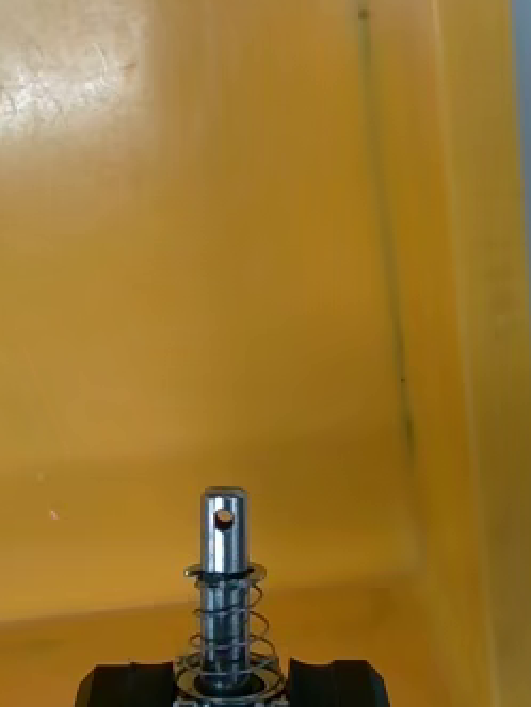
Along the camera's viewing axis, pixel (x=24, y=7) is 21.7cm out.
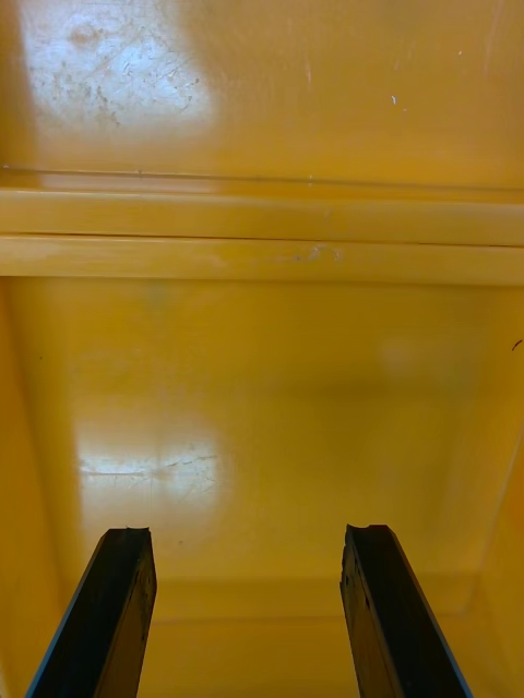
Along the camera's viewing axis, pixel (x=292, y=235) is 15.4cm out.
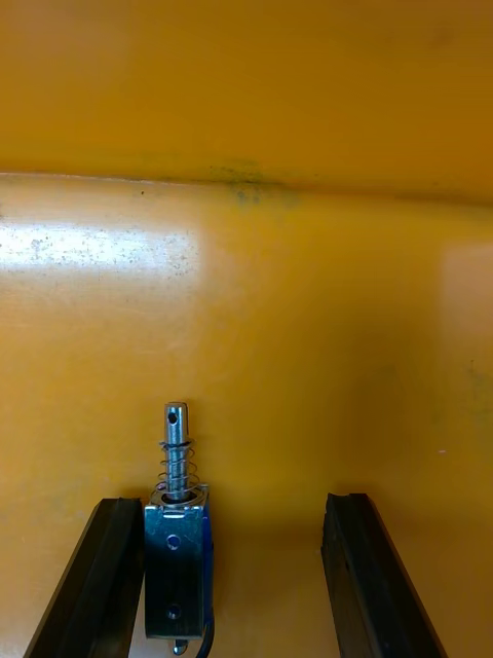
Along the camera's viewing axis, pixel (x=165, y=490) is 10.0cm out.
